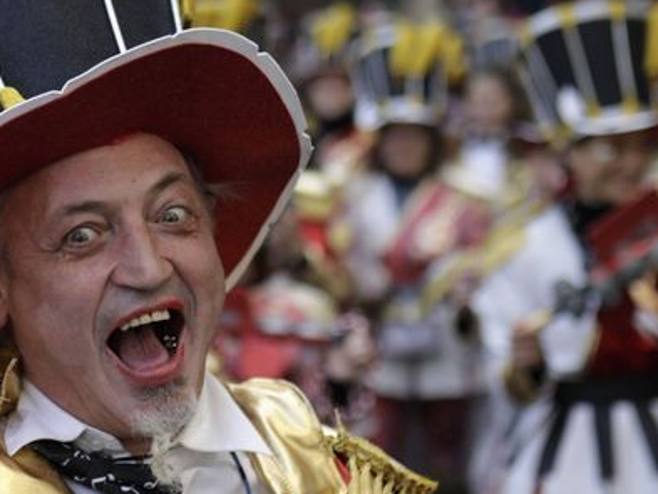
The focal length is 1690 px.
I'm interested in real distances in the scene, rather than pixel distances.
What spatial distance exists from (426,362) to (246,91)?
5.23 metres

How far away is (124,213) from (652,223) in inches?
140

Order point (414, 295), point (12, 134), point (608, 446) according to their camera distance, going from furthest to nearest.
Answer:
point (414, 295) > point (608, 446) > point (12, 134)

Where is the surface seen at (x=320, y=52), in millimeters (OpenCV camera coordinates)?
(-55, -1242, 10893)

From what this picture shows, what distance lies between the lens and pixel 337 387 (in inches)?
222

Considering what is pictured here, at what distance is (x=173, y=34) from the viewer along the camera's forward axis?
220cm

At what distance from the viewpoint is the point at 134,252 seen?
2.24m

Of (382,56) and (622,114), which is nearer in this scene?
(622,114)

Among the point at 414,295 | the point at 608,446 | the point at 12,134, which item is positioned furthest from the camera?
the point at 414,295

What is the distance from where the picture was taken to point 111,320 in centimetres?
225

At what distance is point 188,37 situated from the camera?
2.13m

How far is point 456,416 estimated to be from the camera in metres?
7.68

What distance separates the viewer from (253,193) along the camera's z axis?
2.59 meters

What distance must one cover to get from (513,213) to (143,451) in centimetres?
416

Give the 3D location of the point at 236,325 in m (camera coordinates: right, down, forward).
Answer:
(-0.32, 0.27, 5.93)

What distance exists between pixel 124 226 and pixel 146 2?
0.31 meters

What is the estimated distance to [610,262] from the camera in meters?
5.55

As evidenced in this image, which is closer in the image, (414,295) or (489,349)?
(489,349)

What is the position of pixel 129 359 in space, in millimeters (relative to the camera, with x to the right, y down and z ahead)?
(-269, 153, 2289)

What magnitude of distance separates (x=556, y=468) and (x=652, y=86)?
4.16 ft

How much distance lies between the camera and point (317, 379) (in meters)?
5.76

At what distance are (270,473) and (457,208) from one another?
5.21m

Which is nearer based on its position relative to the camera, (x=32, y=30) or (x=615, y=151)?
(x=32, y=30)
